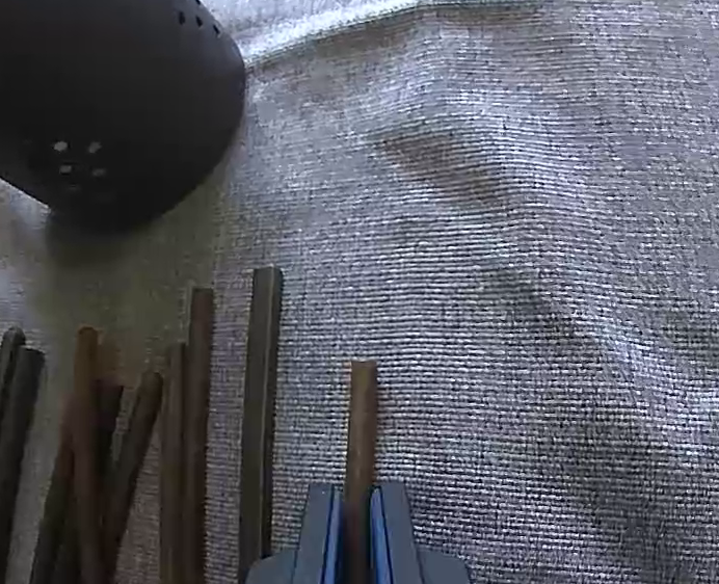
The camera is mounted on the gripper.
real distance the black perforated utensil holder near (53, 62) to the surface at (623, 132) (centimeters) = 13
the surface at (94, 283) behind the black perforated utensil holder near (53, 62) (depth) (centimeters) = 5
the surface at (623, 132) distance to camera (centimeters) = 13
lens-to-surface at (168, 33) distance (centimeters) = 14
